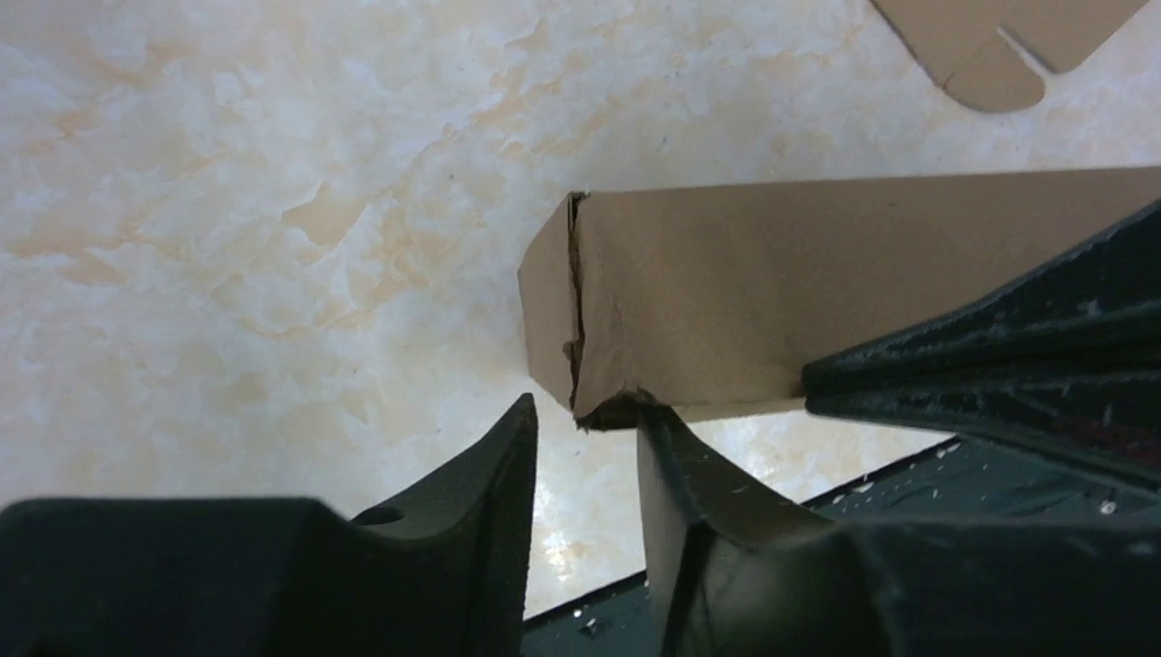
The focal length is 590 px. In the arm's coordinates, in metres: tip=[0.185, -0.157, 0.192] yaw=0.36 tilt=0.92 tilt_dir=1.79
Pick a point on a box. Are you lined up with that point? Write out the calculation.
Box: pixel (694, 288)
Going straight down, the gripper lands at: (590, 405)
Gap right in the image ~ 0.021 m
Gap up in the image ~ 0.027 m
Image right, in the arm's axes = (cos(yaw), sin(yaw)) = (cos(0.36), sin(0.36)) = (0.936, 0.352)
Image up, in the arm's axes = (-sin(yaw), cos(yaw)) = (-0.352, 0.936)
Move = gap right * image right + gap up * image up = 0.021 * (0.936, 0.352) + 0.027 * (-0.352, 0.936) = (0.010, 0.033) m
Target = tip + move = (0.185, -0.157) + (0.010, 0.033) = (0.195, -0.124) m
Distance to move = sqrt(0.010**2 + 0.033**2) = 0.034 m
Lined up (within 0.02 m)? 0.034 >= 0.02, so no
